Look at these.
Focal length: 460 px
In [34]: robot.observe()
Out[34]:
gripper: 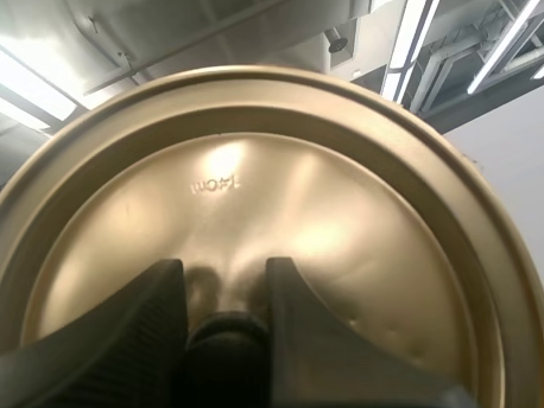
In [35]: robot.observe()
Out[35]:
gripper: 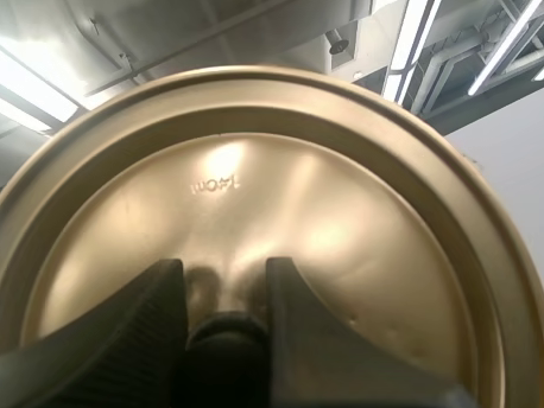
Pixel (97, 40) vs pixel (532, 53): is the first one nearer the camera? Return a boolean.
True
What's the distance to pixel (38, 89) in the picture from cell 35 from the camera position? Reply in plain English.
I'd say 5.6 feet.
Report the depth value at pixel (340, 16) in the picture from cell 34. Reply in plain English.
7.6 feet from the camera.
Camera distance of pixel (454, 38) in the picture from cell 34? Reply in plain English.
It's roughly 11.5 feet from the lens.
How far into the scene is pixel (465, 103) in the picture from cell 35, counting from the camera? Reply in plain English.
Somewhere near 13.5 feet.
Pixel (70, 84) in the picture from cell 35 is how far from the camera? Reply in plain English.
Close to 6.8 feet.
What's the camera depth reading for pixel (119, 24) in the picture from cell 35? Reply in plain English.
Looks like 6.0 feet.
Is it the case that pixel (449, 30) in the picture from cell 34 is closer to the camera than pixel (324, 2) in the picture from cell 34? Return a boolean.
False
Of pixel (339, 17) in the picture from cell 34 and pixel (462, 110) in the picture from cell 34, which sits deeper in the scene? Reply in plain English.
Pixel (462, 110) in the picture from cell 34 is the more distant one.
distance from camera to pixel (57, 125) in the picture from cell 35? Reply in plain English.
It's about 6.4 feet away.
